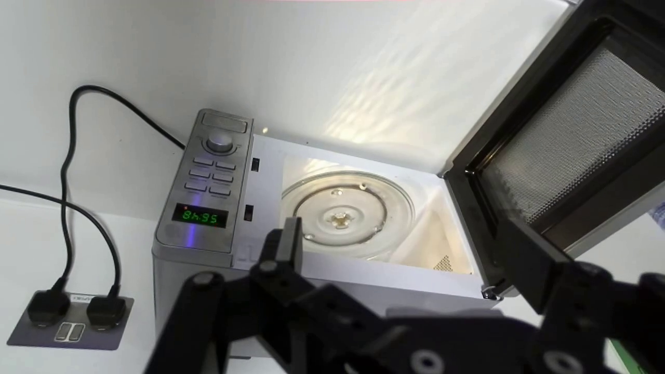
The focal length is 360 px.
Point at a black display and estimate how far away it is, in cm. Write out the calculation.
Location: (188, 213)
Opposite edges: (174, 211), (227, 219)
Apparent size = √((227 - 174)² + (219 - 211)²) = 54 px
True size ≈ 5.5 cm
Distance from the camera = focal length × true size / apparent size = 360 × 5.5 / 54 = 36.7 cm
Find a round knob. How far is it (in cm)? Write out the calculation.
Location: (220, 142)
Opposite edges: (207, 137), (232, 147)
Apparent size = √((232 - 207)² + (147 - 137)²) = 27 px
True size ≈ 3.3 cm
Distance from the camera = focal length × true size / apparent size = 360 × 3.3 / 27 = 44.0 cm
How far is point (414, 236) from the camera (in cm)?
67.9
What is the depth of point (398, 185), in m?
0.598
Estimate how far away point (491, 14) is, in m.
0.450
